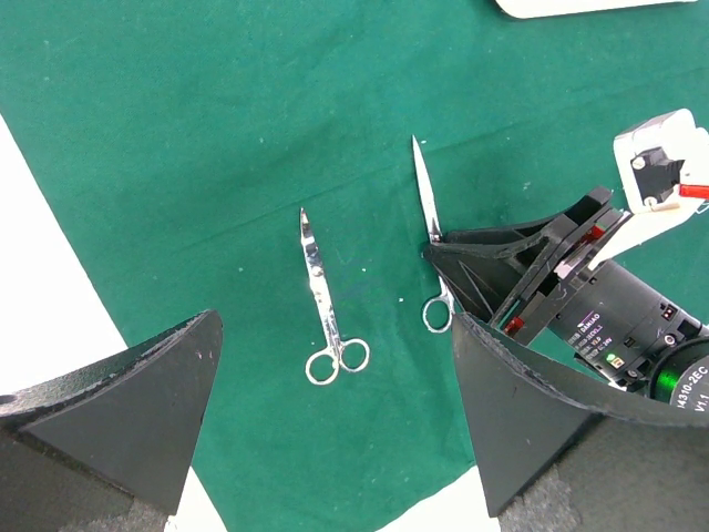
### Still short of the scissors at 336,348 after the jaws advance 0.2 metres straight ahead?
no

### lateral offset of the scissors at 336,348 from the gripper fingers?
0.009 metres left

